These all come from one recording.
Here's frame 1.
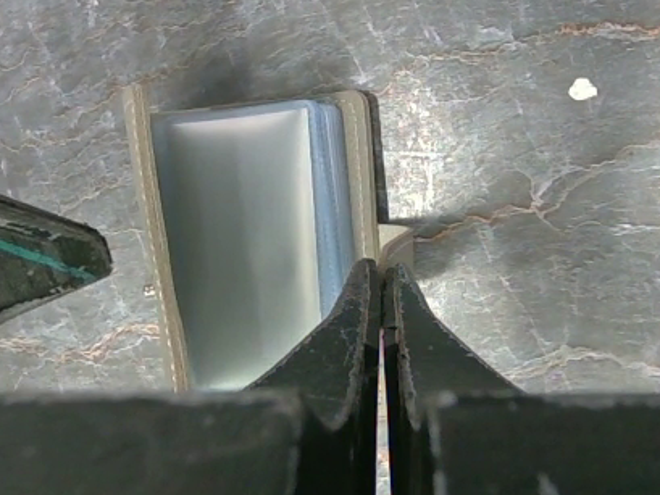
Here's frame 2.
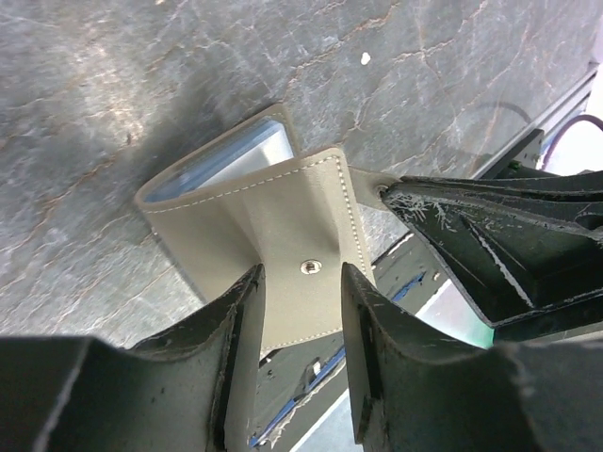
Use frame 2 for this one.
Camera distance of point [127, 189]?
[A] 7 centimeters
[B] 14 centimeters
B
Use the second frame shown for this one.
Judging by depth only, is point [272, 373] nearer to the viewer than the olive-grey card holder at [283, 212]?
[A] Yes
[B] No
B
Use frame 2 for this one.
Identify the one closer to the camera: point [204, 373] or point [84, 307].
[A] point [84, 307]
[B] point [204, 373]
B
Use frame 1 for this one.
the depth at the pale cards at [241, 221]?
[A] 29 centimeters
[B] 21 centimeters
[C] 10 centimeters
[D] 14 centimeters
B
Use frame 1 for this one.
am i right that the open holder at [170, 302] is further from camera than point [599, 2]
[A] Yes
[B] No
A
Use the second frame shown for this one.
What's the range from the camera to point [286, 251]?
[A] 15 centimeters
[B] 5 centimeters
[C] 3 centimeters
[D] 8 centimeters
A
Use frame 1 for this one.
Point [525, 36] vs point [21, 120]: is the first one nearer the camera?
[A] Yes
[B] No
A
